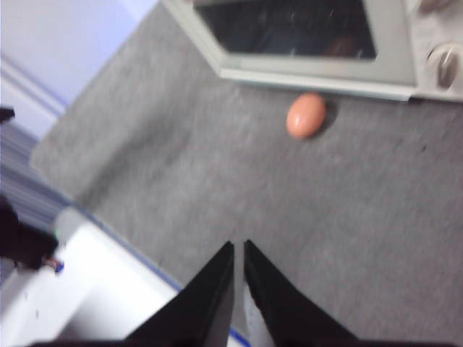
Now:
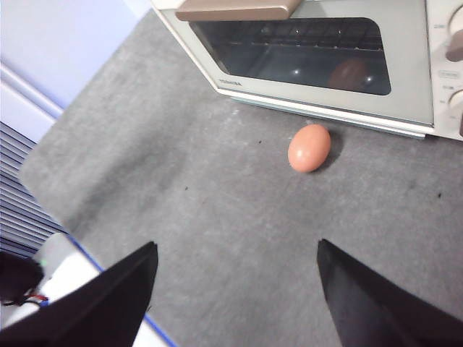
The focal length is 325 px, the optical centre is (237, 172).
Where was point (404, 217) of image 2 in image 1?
[392, 168]
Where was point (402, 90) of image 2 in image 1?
[387, 54]
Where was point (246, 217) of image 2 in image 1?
[249, 181]
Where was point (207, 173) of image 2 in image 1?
[212, 146]
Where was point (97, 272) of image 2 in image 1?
[109, 237]
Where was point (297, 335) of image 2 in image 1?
[297, 273]
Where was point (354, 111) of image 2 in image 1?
[346, 78]
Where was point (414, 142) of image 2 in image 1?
[401, 106]
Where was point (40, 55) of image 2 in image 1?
[44, 55]
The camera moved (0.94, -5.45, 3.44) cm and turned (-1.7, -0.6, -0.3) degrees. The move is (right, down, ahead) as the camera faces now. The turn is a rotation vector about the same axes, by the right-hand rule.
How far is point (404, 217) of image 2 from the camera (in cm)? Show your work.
Match in image 1: (392, 168)
Lens distortion: small
Without the rotation = (392, 168) rotated by (1.7, 0.6, 0.3) degrees = (396, 159)
Parallax in y = 159 - 217 = -58 px
Pixels from centre = 159 - 172 = -13 px
Depth = (focal length * move down - pixels from centre * move ahead) / parallax = (325 * (-5.45) - (-13) * 3.44) / (-58) = (-1771.25 - (-44.72)) / (-58) = -1726.53 / (-58) = 29.8 cm
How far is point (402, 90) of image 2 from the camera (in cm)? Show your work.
Match in image 1: (387, 54)
Lens distortion: small
Without the rotation = (387, 54) rotated by (1.7, 0.6, 0.3) degrees = (394, 43)
Parallax in y = 43 - 90 = -47 px
Pixels from centre = 43 - 172 = -129 px
Depth = (focal length * move down - pixels from centre * move ahead) / parallax = (325 * (-5.45) - (-129) * 3.44) / (-47) = (-1771.25 - (-443.76)) / (-47) = -1327.49 / (-47) = 28.2 cm
